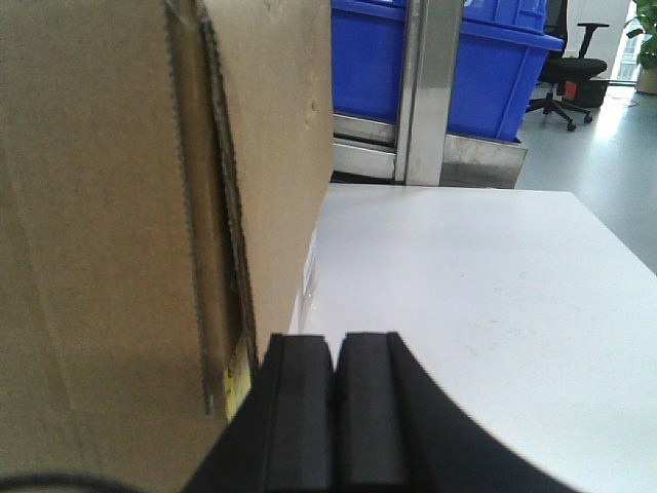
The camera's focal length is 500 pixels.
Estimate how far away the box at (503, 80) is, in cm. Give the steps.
Real size ≈ 15.2 cm
Opposite edges: (493, 138), (512, 30)
Size in pixels = √((512 - 493)² + (138 - 30)²) = 110 px
Distance = focal length × real size / size in pixels = 500 × 15.2 / 110 = 69.1 cm
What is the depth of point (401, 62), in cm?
67.2
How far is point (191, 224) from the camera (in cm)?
14.2
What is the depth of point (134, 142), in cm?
13.1
